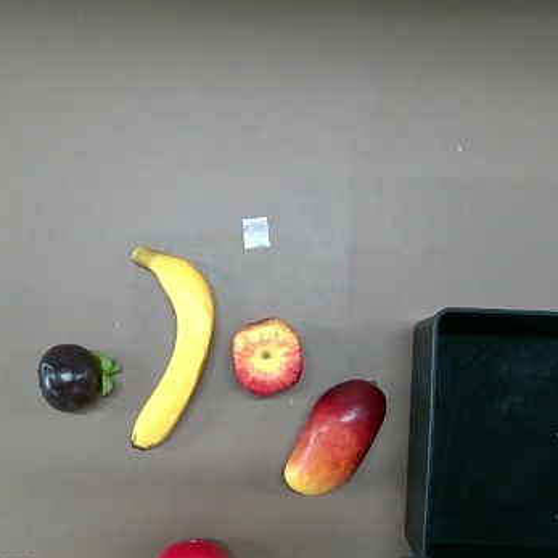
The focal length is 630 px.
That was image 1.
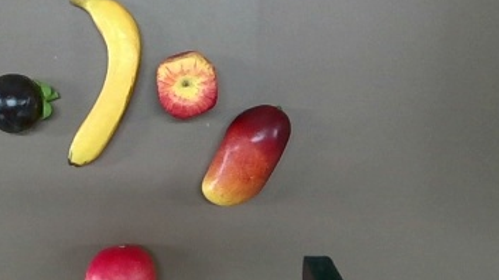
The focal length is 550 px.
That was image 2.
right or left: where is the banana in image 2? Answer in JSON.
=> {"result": "left"}
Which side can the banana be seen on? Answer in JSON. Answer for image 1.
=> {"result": "left"}
